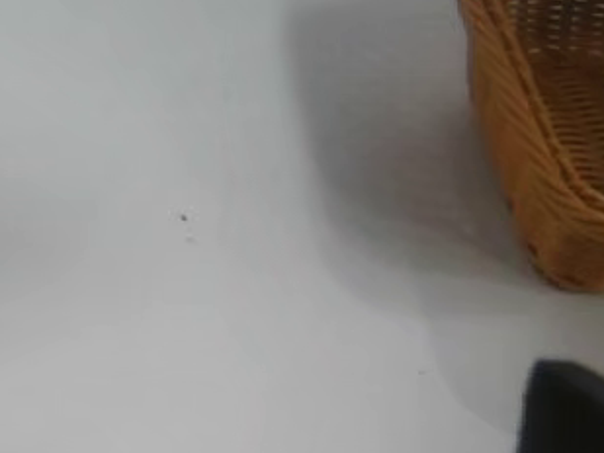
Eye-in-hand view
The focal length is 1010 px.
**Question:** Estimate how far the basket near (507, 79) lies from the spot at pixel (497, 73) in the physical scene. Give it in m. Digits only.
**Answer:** 0.009

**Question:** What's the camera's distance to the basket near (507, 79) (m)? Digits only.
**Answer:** 0.425

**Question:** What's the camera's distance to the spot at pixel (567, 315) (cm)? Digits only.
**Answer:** 44.4

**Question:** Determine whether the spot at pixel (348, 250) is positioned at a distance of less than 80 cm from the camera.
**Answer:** yes

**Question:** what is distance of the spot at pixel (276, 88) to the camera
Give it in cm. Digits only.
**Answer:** 50.9

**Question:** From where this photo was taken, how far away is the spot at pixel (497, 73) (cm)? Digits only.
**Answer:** 43.3

